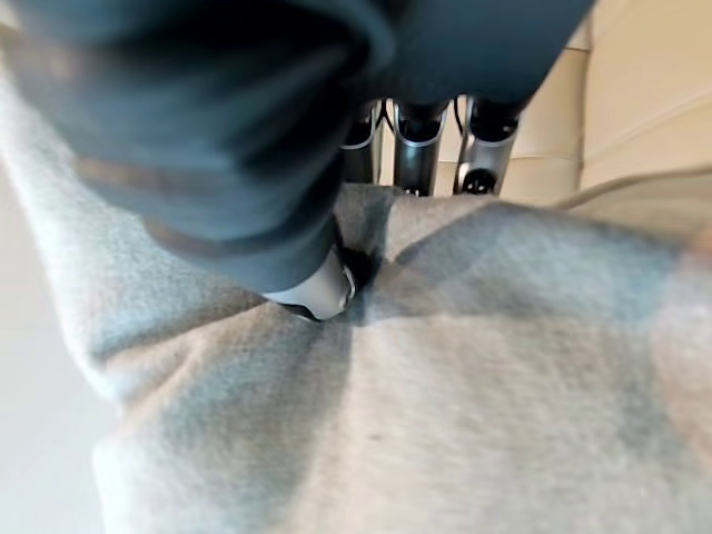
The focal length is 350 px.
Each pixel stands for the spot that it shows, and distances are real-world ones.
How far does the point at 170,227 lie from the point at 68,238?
0.052 meters

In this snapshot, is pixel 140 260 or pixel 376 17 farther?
pixel 140 260

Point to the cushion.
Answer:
(444, 389)

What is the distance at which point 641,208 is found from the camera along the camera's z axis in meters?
0.102

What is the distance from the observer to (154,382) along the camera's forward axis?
0.099m

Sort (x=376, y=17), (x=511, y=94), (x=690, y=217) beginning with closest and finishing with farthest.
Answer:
(x=376, y=17), (x=511, y=94), (x=690, y=217)

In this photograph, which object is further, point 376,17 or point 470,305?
point 470,305

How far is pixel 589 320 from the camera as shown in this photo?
0.306 ft

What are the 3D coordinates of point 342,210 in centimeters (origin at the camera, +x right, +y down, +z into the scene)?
(0.0, -2.5, 11.9)

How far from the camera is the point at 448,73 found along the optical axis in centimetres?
6.8

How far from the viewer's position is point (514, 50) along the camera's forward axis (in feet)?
0.211

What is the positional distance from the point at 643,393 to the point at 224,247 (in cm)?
10.3

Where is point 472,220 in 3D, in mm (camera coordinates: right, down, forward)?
(39, -19, 106)

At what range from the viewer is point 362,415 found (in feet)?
0.317

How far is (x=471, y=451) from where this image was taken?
0.282 feet

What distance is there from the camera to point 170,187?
0.054 metres

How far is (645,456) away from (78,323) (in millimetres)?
144

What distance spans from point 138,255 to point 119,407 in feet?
0.145
